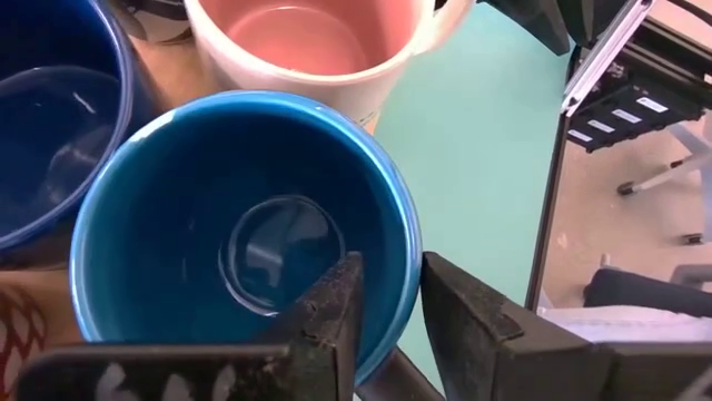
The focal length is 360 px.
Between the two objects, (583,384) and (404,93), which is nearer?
(583,384)

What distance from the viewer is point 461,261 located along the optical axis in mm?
374

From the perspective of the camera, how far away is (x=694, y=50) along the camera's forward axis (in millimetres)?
555

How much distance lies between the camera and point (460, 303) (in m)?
0.07

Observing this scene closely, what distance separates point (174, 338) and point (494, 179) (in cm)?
35.9

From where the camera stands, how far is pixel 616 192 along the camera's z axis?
160.0cm

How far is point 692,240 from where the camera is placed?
5.467 feet

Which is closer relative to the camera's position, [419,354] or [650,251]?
[419,354]

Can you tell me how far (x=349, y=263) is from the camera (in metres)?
0.09

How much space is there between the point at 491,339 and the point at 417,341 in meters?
0.31

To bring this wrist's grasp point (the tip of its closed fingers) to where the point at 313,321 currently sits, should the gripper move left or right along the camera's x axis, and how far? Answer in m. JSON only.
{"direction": "left", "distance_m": 0.018}

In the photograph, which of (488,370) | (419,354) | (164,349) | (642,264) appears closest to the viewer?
(164,349)

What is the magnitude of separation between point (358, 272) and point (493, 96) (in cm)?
39.0

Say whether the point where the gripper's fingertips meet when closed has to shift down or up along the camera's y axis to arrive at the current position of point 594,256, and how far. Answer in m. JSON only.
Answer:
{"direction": "down", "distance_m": 0.204}

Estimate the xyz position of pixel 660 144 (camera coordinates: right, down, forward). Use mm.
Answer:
(1442, -284, 1705)

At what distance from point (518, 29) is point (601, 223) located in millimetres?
1425

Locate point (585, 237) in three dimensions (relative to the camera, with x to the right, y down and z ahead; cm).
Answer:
(95.7, 14.4, 151.0)

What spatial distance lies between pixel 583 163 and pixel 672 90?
1138 millimetres

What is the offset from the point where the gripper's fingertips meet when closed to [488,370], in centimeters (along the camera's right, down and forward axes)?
(1.2, 1.0, -4.7)

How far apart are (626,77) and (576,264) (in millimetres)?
1128

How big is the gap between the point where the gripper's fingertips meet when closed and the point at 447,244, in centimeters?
27.7

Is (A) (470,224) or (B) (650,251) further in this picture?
(B) (650,251)

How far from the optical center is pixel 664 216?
1653 millimetres

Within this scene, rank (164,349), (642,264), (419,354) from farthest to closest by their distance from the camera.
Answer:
(642,264), (419,354), (164,349)

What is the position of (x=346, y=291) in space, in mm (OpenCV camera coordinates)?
(-3, 19, 77)

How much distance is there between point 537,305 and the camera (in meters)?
0.40

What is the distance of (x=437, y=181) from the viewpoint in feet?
1.25
